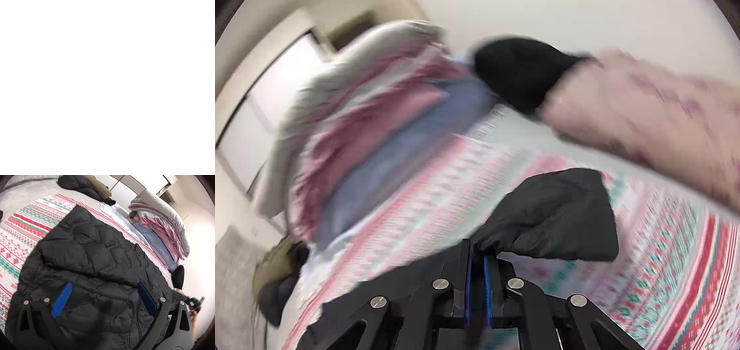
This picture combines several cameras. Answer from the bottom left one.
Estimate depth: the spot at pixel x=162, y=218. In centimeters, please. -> approximately 48.6 cm
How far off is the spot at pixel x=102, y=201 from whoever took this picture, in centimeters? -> approximately 57.9 cm
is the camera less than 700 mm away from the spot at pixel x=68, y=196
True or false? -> true
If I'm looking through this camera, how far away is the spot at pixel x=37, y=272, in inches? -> approximately 4.1 in
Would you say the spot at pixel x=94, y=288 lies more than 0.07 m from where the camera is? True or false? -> true
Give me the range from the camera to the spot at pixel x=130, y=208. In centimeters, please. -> approximately 54.1 cm
